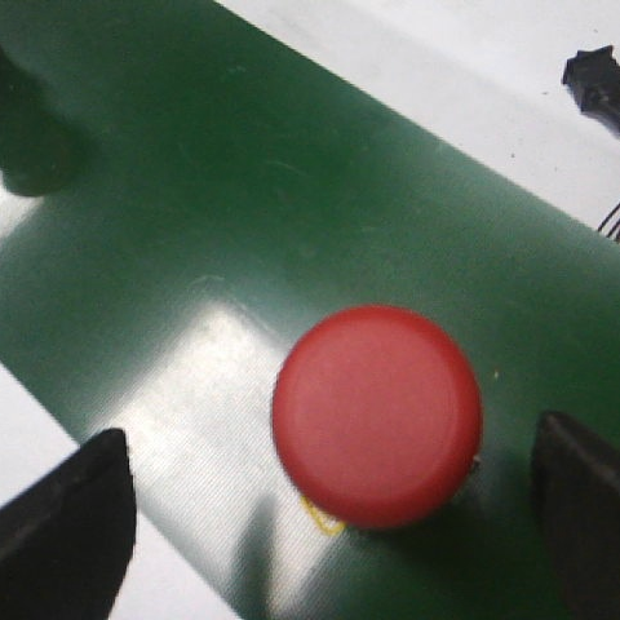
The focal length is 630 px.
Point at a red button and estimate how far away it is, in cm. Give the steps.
Location: (376, 406)
Edge pixels: (377, 306), (377, 527)
Size in the image = 527 - 306 = 221 px
Physical size: about 3.2 cm
Depth = focal length * physical size / size in the image = 630 * 3.2 / 221 = 9.1 cm
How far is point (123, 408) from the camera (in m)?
0.197
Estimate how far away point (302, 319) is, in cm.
19.8
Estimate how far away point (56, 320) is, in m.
0.212
